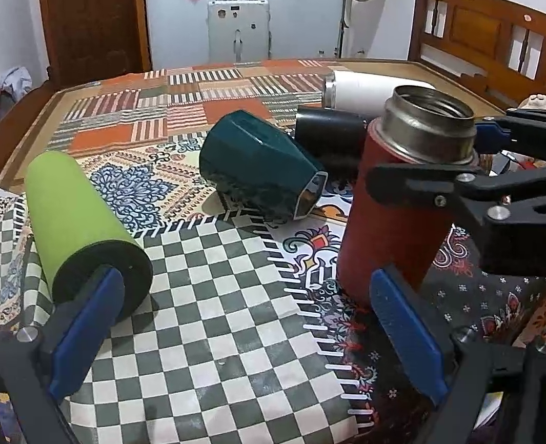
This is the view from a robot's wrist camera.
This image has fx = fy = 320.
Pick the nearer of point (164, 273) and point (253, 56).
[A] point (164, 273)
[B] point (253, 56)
A
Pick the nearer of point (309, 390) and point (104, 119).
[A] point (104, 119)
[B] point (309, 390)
B
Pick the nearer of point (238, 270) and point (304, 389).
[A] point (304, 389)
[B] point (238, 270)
A
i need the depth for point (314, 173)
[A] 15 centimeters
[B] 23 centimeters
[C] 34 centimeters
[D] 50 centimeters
B
